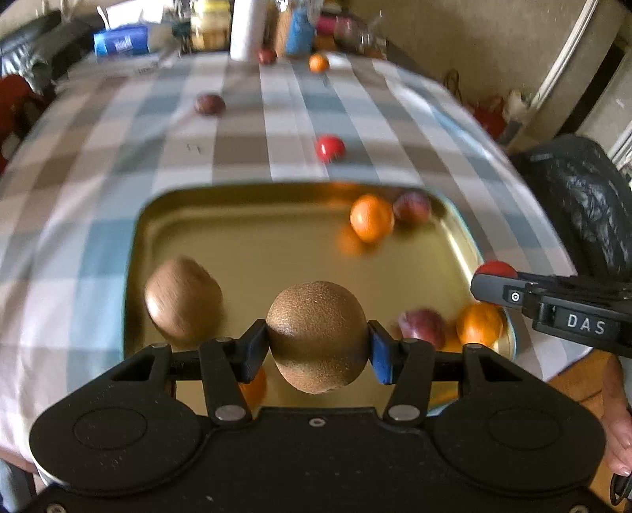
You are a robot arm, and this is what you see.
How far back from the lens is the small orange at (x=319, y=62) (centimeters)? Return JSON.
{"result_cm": 46.6}

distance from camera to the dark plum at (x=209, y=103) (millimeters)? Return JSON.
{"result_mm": 323}

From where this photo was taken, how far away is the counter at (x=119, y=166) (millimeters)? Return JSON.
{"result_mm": 268}

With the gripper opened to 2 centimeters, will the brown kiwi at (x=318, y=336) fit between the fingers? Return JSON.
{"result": false}

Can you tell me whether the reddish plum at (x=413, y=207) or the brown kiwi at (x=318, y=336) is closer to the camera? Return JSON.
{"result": "brown kiwi"}

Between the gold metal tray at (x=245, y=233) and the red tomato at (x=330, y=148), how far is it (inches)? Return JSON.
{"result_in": 5.5}

